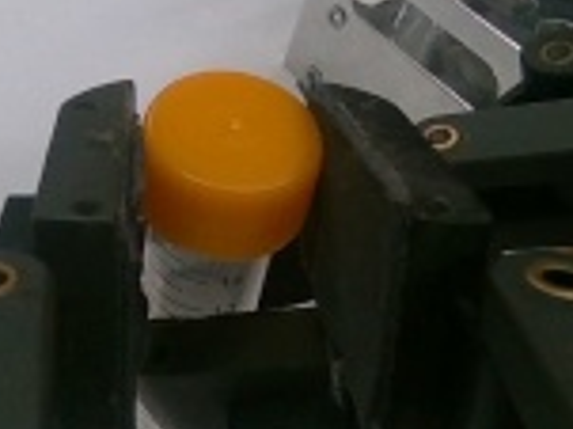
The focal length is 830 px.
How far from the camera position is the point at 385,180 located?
0.083 m

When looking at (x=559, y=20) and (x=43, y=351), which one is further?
(x=559, y=20)

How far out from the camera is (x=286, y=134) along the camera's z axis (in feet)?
0.328

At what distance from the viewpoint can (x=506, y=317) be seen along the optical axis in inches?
2.83

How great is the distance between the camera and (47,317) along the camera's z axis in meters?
0.065

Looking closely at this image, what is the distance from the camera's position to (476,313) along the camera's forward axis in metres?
0.078

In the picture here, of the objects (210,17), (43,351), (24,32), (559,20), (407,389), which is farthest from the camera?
(210,17)

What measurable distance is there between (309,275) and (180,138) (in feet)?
0.074

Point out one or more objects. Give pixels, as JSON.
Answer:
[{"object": "clear tube", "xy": [180, 313]}]

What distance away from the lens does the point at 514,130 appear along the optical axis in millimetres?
126

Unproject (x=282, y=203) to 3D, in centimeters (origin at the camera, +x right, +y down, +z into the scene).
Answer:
(-0.1, -0.1, 9.6)

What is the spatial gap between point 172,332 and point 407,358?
3.7 cm

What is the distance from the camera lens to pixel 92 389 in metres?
0.079

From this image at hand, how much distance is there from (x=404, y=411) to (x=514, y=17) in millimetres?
211

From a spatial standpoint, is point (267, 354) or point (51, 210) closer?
point (51, 210)

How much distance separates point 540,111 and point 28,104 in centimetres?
21.6

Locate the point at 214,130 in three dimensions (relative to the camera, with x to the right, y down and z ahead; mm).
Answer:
(-9, -10, 99)

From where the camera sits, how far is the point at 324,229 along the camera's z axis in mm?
97
